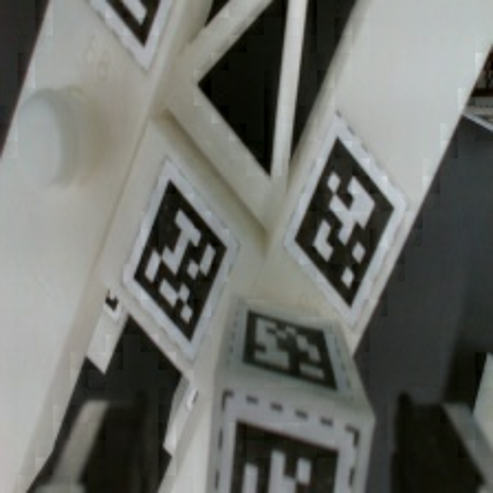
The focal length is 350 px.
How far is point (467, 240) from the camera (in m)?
0.20
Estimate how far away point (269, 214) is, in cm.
10.7
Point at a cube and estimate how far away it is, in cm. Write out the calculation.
Position in the image: (291, 412)
Endpoints: (213, 396), (369, 408)
Size in the image = sqrt((369 - 213)**2 + (408 - 396)**2) = 156 px
Actual size ~ 2.9 cm
Distance = focal length * actual size / size in the image = 350 * 2.9 / 156 = 6.5 cm
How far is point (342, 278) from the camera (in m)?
0.10
